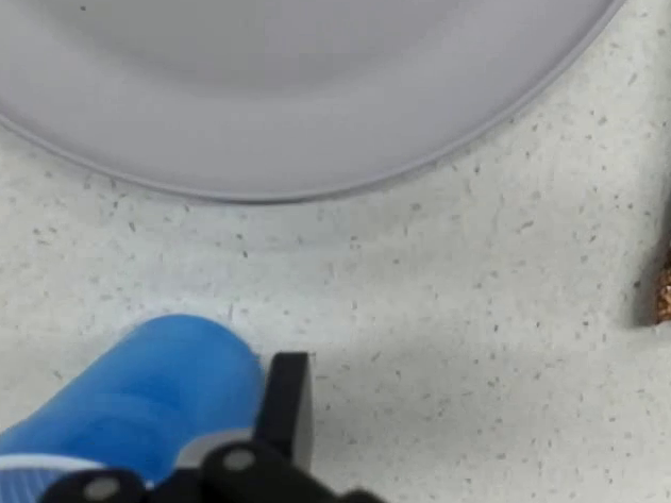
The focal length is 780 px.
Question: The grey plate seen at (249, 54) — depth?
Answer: 25.1 cm.

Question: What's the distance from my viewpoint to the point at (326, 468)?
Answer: 30.5 cm.

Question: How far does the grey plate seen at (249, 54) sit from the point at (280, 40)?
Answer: 1.1 cm.

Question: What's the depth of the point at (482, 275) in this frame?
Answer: 27.5 cm.

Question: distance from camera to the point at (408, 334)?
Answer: 28.4 cm.

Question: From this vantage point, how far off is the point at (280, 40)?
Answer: 24.9 cm.

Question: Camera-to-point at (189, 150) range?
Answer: 25.6 cm.

